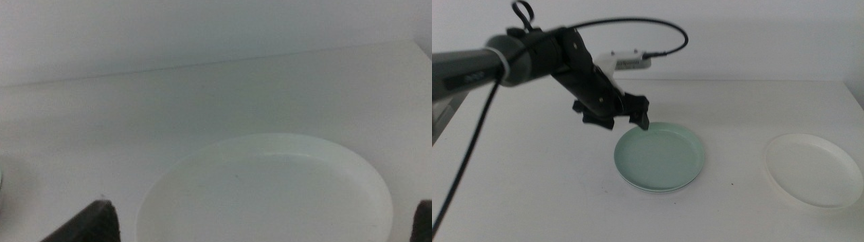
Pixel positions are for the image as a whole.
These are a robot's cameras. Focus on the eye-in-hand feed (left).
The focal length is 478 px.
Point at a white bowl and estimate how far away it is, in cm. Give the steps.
Location: (266, 213)
Edge pixels: (138, 216), (393, 216)
Span in pixels = 393 - 138 = 255 px
Actual span ~ 18.2 cm
Depth = focal length * actual span / span in pixels = 478 * 18.2 / 255 = 34.1 cm
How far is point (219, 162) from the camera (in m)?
0.420
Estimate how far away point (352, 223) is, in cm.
34.4
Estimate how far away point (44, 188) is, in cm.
43.8
